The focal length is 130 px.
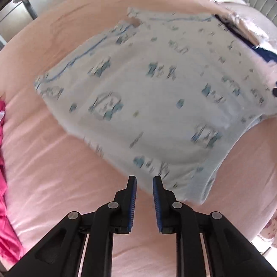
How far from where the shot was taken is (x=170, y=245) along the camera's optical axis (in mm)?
159

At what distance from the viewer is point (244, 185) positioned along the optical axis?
171 mm

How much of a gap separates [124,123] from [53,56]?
0.331 metres

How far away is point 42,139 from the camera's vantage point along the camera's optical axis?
0.207 metres

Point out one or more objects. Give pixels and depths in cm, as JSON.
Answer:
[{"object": "pink bed", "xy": [64, 170], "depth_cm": 19.2}]

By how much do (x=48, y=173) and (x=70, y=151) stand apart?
67 mm

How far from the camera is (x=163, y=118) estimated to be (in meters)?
0.165

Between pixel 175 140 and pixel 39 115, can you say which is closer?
pixel 175 140

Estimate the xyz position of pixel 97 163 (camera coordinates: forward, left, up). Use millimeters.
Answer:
(189, 62, -37)

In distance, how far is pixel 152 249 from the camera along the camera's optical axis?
160mm

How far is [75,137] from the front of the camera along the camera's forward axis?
20.0cm

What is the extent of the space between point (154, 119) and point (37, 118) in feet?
0.790

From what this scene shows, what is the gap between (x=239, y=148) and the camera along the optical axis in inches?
7.22

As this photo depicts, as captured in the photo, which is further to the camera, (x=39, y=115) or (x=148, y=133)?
(x=39, y=115)

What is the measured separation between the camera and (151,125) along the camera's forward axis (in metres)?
0.166

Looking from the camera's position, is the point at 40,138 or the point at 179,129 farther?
the point at 40,138

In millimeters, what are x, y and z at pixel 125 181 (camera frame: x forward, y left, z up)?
(182, 20, -61)

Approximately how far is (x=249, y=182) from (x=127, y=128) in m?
0.238
